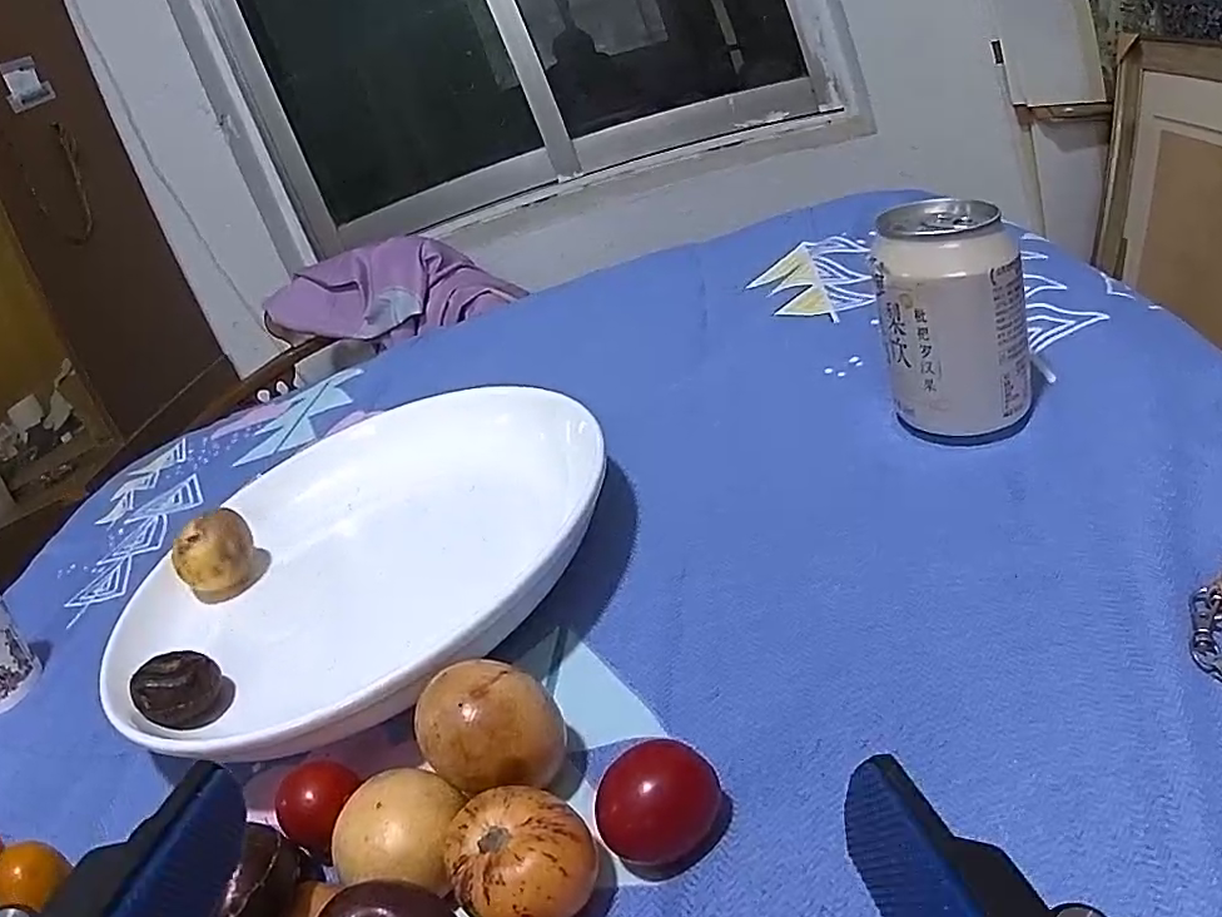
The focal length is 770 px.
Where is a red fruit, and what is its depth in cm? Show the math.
Location: (657, 802)
Edge pixels: (616, 852), (699, 755)
Size in pixels = sqrt((699 - 616)^2 + (852 - 755)^2) = 128 px
True size: about 3.2 cm
Distance = focal length * true size / size in pixels = 770 * 3.2 / 128 = 19.2 cm
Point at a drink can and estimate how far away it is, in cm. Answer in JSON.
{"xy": [950, 271], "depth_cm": 24.5}
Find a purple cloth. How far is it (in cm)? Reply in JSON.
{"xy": [379, 293], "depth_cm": 115.6}
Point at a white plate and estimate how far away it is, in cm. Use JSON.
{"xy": [415, 536], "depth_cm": 37.1}
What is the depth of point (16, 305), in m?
1.095
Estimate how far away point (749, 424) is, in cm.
35.8
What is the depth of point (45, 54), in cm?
101.6
